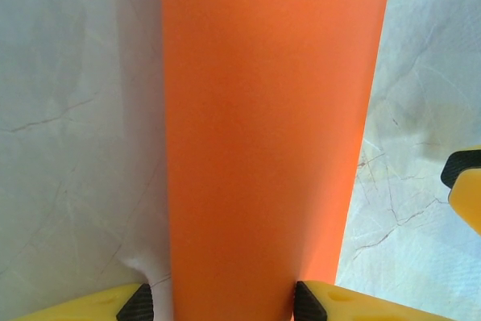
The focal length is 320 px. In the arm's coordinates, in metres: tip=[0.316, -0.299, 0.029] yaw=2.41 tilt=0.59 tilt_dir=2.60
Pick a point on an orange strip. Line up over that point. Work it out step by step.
Orange strip: at (271, 143)
Where the gripper would land: (217, 293)
Gap right in the image ≈ 0.017 m
Gap up in the image ≈ 0.044 m
Image right, in the arm's axes = (cos(yaw), sin(yaw)) = (cos(2.41), sin(2.41)) = (-0.744, 0.668)
Image up, in the arm's axes = (-sin(yaw), cos(yaw)) = (-0.668, -0.744)
Move = gap right × image right + gap up × image up = 0.017 × (-0.744, 0.668) + 0.044 × (-0.668, -0.744) = (-0.042, -0.021) m
Goal = tip + move = (0.316, -0.299) + (-0.042, -0.021) = (0.274, -0.320) m
Length of the move = √((-0.042)² + (-0.021)²) = 0.047 m
Lined up already (within 0.02 m)? 0.047 ≥ 0.02, so no
